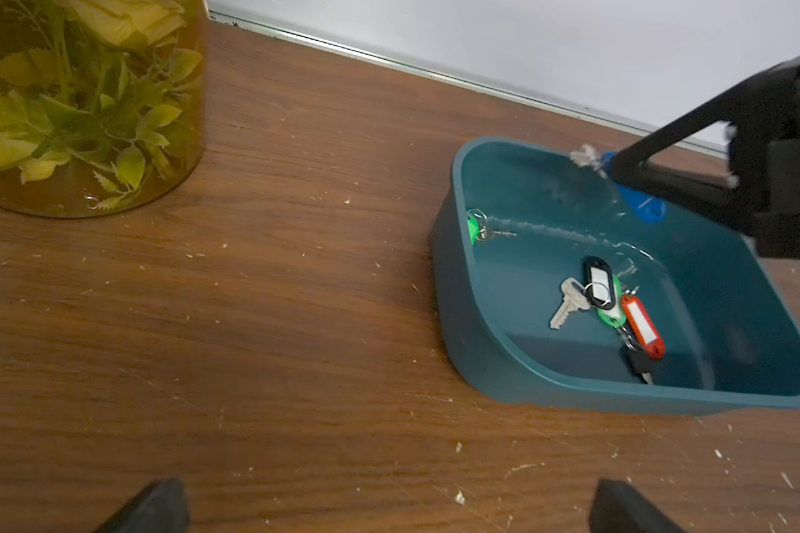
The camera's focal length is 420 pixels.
**If this image were projected onto a see-through screen, is the dark teal plastic storage box at pixel column 737, row 360 on the right or left for viewers on the projector's side?**
Right.

**To separate the pale-tagged key at pixel column 573, row 291 from the gripper, is it good advice to move the pale-tagged key at pixel column 573, row 291 toward the camera image's left?**
No.

**After exchanging the two side halves of this picture, would the right half contain the pale-tagged key at pixel column 573, row 291?**
No.

